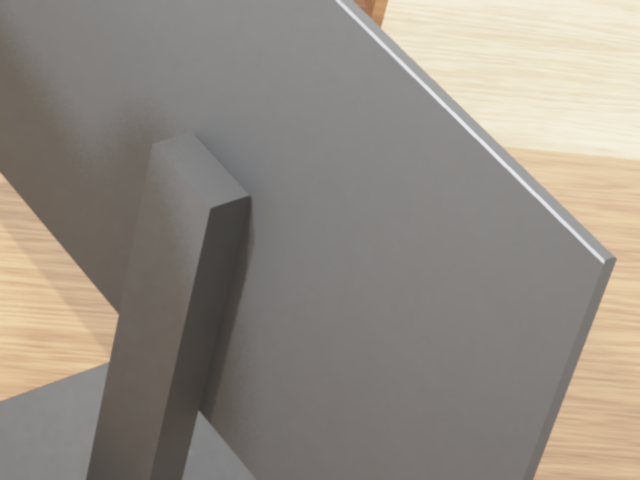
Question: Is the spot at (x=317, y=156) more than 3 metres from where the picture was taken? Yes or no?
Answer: no

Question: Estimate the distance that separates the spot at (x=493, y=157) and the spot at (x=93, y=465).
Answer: Just about 0.44 metres.

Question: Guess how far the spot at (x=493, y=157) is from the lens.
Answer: I'd estimate 1.09 metres.

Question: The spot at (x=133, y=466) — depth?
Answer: 1.39 metres, roughly.

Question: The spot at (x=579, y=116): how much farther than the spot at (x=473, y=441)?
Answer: My estimate is 2.10 metres.

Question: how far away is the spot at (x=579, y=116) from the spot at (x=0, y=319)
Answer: Somewhere around 1.81 metres.

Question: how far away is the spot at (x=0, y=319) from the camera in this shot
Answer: 1.55 metres, roughly.

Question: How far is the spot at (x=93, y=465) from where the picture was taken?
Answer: The spot at (x=93, y=465) sits about 1.43 metres away.

